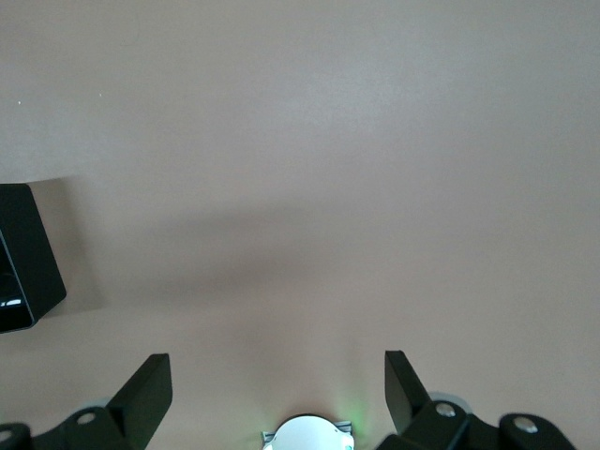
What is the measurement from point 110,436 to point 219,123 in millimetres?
580

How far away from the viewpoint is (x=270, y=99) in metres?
0.609

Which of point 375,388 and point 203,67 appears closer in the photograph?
point 203,67

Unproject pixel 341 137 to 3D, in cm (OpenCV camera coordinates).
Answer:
(6.7, -15.3, 62.2)

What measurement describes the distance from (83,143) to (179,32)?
253 mm

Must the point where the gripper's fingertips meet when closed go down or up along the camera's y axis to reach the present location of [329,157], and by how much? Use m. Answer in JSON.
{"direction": "up", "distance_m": 0.179}

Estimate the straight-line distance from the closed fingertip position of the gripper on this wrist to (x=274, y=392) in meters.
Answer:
0.633

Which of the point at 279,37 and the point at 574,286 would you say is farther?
the point at 574,286

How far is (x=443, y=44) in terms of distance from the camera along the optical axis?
0.589m

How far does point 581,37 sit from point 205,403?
94.6cm

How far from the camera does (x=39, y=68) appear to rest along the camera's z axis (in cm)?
60.0

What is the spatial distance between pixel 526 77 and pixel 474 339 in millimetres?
483

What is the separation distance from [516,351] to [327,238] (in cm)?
43.9

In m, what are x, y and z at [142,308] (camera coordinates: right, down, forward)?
(-0.307, 0.159, 0.694)

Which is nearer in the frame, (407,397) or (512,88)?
(407,397)

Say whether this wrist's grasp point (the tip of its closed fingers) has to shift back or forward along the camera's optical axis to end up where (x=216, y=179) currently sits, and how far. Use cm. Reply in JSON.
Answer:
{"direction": "forward", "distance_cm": 47.5}

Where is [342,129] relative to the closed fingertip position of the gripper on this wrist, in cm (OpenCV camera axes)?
(8.0, -22.5, 45.6)

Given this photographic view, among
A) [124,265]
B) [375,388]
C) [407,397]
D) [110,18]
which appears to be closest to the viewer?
[407,397]

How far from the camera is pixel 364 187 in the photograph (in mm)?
641

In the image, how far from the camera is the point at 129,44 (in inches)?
23.28

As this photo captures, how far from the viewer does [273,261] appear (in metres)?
0.671

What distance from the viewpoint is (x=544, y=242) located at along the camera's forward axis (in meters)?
0.659

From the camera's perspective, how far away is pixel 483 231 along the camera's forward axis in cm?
65.6

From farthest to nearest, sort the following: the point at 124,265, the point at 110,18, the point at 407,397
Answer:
the point at 124,265 > the point at 110,18 > the point at 407,397

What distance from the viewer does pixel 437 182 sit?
2.093 feet

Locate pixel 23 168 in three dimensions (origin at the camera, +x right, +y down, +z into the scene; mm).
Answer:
(-493, -103, 635)

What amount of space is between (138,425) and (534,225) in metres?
0.718
